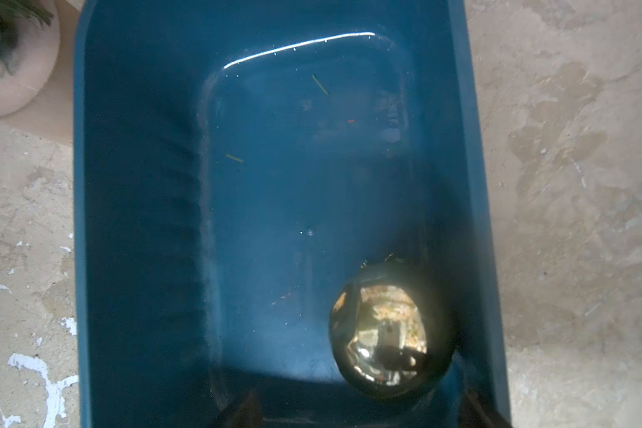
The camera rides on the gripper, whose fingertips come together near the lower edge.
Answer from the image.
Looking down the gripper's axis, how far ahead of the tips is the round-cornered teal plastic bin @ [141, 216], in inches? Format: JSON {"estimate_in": 2.8}
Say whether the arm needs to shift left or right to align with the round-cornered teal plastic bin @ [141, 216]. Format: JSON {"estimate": "left"}
